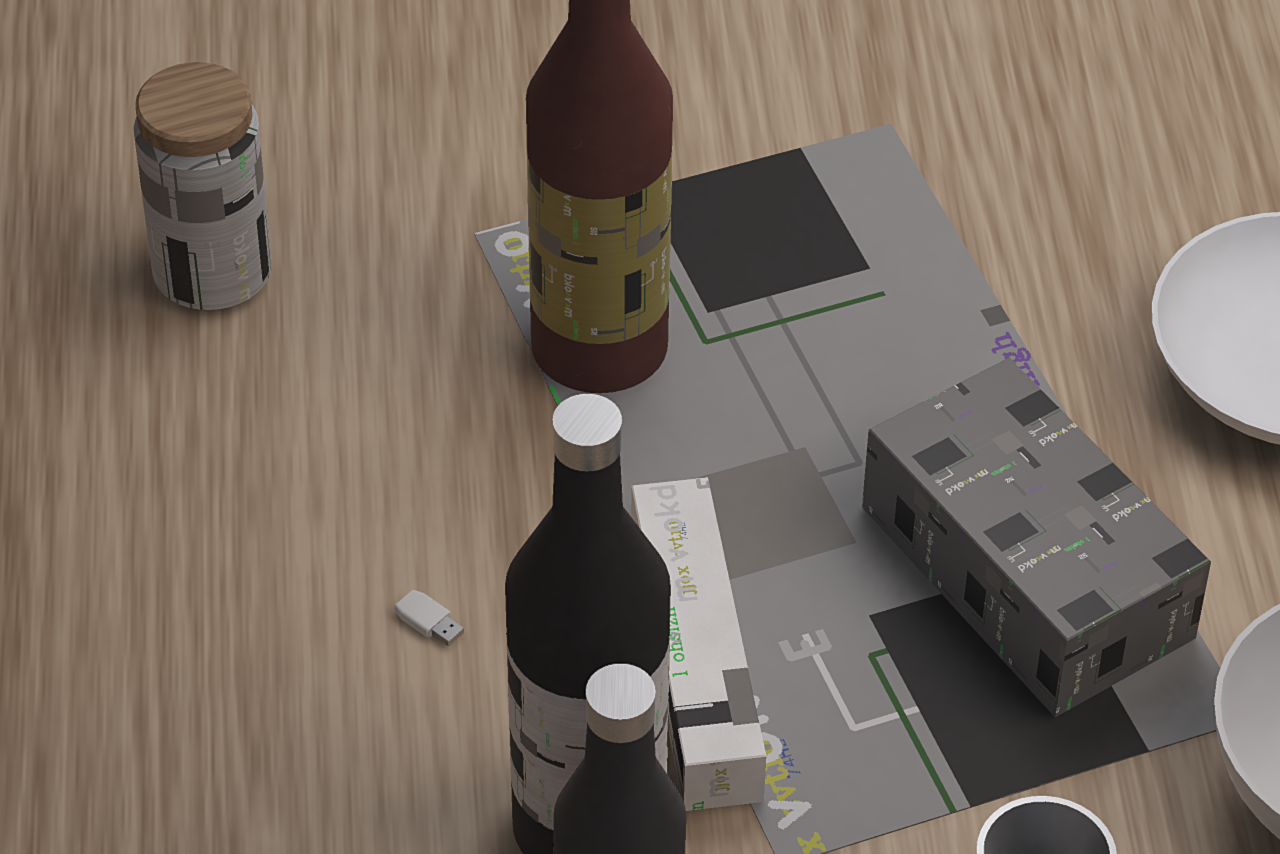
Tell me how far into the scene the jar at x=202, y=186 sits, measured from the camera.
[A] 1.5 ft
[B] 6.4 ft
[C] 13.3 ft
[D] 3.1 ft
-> [B] 6.4 ft
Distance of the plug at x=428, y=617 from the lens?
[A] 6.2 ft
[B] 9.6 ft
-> [A] 6.2 ft
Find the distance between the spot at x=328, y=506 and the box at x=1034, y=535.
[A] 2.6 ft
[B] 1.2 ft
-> [B] 1.2 ft
